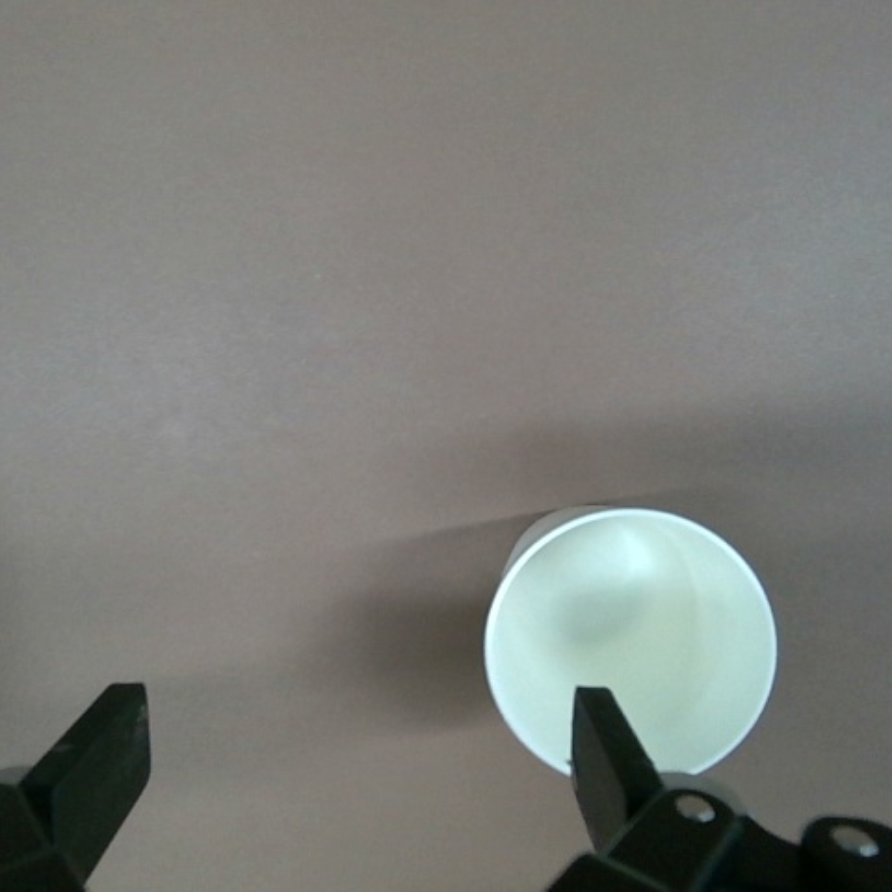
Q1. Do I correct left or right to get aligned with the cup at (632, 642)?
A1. Right

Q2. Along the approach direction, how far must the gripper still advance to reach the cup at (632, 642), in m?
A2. Approx. 0.104 m

